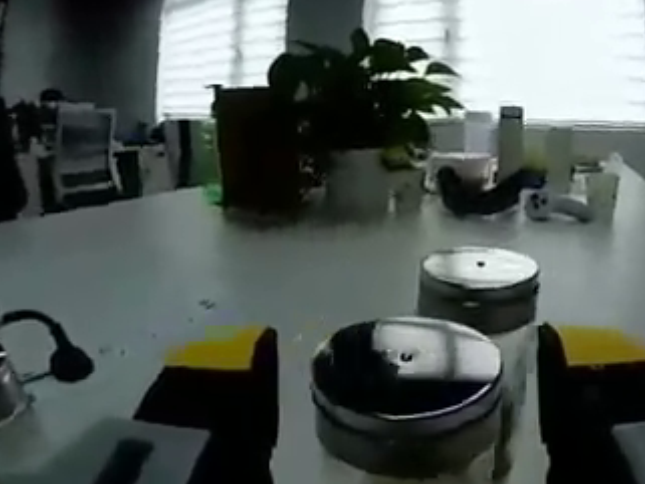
I need to know which of the seasoning bottle at [404, 470] and the point at [615, 191] is farther from the camera. Answer in a sentence.

That would be the point at [615, 191].

Estimate the distance between the camera and the point at [199, 221]. Answer in a sentence.

The point at [199, 221] sits about 78.1 cm away.

please estimate depth for the point at [384, 418]
Tell me briefly.

Close to 9.2 cm.

Tell me how far into the scene the point at [364, 372] sits, measured from the camera. Answer in a sentence.

I'd say 11.0 cm.

Estimate the camera's range to the point at [386, 454]. Tell me briefly.

Depth: 9.5 cm.

